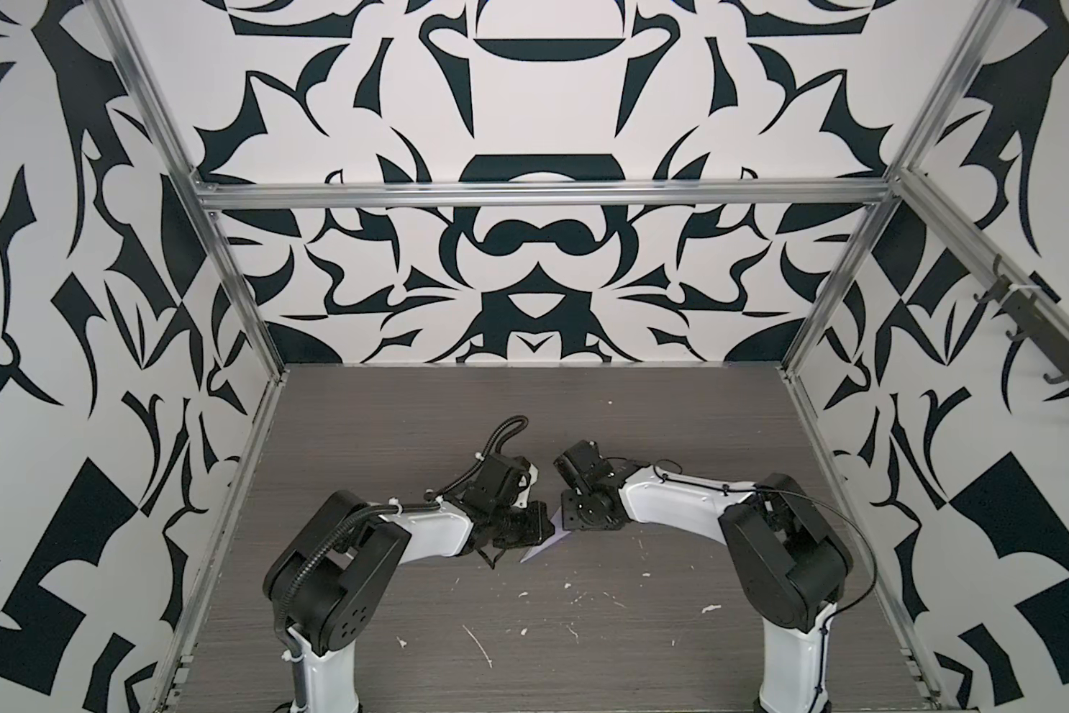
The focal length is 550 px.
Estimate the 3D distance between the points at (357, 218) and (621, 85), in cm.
50.7
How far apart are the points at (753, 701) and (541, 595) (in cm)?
34.5
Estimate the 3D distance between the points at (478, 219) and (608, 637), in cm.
76.7
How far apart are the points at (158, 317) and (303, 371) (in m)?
0.406
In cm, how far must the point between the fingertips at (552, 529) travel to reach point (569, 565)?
6.6
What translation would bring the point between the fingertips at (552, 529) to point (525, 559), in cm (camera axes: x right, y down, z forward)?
-4.7, 4.7, -1.8
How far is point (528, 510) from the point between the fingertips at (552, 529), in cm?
10.6
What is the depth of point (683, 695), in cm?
81.0
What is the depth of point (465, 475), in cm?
79.6
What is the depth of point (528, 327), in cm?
120.6
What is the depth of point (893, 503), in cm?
96.6
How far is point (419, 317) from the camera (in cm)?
119.0
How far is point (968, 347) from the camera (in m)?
0.816
